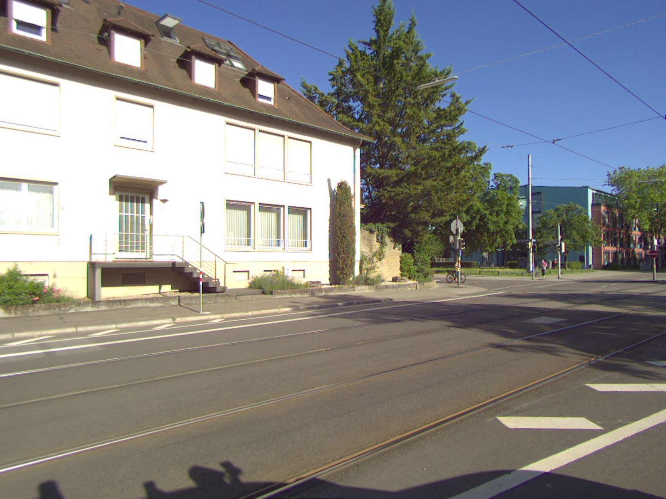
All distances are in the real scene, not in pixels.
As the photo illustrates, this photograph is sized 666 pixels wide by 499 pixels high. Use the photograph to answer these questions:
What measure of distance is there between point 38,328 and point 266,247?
9.94 m

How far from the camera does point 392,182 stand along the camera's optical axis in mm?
25247

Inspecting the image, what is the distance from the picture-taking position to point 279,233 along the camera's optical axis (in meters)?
18.7

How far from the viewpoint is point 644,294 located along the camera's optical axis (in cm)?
1676

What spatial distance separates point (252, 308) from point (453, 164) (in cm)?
1567

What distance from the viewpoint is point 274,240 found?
18.8 meters

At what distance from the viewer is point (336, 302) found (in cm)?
1465

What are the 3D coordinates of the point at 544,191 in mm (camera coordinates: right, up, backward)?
(37576, 10032, -75279)

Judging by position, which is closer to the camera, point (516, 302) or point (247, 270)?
point (516, 302)

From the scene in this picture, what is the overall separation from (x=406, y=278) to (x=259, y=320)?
14.4 meters

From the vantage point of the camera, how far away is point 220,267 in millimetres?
16548

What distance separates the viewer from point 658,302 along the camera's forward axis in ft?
44.0

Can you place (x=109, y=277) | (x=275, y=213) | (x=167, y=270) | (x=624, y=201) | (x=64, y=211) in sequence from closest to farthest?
1. (x=64, y=211)
2. (x=109, y=277)
3. (x=167, y=270)
4. (x=275, y=213)
5. (x=624, y=201)

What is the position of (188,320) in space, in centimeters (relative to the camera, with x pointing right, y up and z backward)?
(-385, -181, -1072)

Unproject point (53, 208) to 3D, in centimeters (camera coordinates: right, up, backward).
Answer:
(-904, 129, -1280)

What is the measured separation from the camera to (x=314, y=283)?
18.3 metres

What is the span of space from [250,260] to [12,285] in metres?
8.57

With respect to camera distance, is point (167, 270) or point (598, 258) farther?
point (598, 258)

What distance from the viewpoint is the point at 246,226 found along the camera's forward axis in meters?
18.0

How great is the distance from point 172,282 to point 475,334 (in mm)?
11414

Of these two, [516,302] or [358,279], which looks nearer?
[516,302]

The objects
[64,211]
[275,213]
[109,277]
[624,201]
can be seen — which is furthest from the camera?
[624,201]

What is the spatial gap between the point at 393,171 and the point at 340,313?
47.2ft
